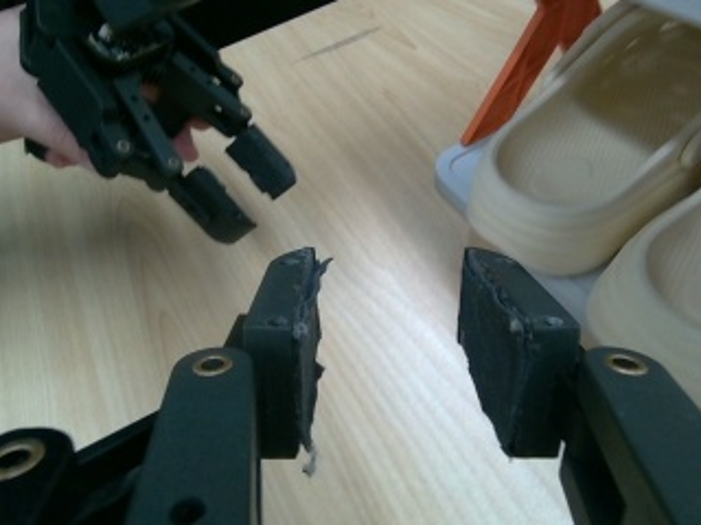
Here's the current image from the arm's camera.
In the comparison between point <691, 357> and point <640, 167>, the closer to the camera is point <691, 357>.
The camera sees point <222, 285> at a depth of 29.8 cm.
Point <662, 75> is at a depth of 24.8 cm.
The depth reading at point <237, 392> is 6.5 cm.
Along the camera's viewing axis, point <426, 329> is 26.2 cm out.
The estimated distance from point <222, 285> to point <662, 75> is 27.4 cm.
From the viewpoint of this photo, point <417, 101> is 37.5 cm away.
